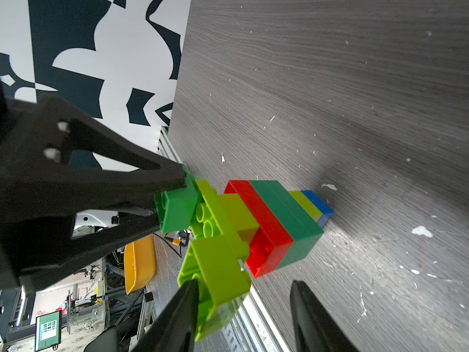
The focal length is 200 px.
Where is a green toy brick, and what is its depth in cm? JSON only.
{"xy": [175, 203], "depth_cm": 12.2}
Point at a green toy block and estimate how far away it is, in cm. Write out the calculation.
Location: (236, 210)
Edges: (226, 193), (253, 237)
Apparent size = √((253 - 226)² + (237 - 193)²) = 52 px
Real size ≈ 3.3 cm
Distance from the camera = focal length × real size / apparent size = 200 × 3.3 / 52 = 12.7 cm
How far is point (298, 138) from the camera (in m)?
0.23
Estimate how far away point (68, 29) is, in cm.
45.6
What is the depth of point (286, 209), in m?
0.15
